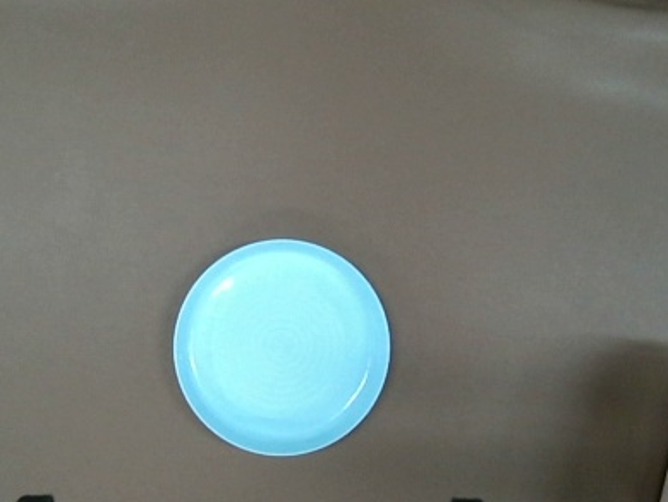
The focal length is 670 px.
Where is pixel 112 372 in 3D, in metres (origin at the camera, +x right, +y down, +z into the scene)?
(-0.195, 0.106, 0.569)

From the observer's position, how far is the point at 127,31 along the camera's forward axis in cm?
59.2

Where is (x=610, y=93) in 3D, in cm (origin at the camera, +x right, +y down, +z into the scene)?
(25.4, -14.4, 63.6)

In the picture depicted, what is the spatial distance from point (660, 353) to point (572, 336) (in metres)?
0.08

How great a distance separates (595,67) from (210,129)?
0.36 m

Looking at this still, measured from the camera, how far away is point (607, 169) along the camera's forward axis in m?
0.63

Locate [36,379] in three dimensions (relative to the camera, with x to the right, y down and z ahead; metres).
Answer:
(-0.260, 0.112, 0.561)

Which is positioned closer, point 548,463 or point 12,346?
point 12,346

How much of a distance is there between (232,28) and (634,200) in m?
0.40

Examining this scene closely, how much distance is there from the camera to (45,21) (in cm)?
58.5

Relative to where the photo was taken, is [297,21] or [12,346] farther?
[297,21]

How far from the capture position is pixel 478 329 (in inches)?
23.89

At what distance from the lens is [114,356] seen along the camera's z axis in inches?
22.44

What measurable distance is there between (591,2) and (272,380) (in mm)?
455

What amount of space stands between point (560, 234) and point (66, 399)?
46.7 cm

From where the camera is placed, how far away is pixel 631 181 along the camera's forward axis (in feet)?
2.07

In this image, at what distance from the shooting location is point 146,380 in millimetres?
571

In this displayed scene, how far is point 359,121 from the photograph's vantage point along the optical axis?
0.61m

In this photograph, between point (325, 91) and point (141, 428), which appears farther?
point (325, 91)

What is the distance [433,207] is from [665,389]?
272mm

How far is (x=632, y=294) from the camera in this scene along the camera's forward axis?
0.62 m
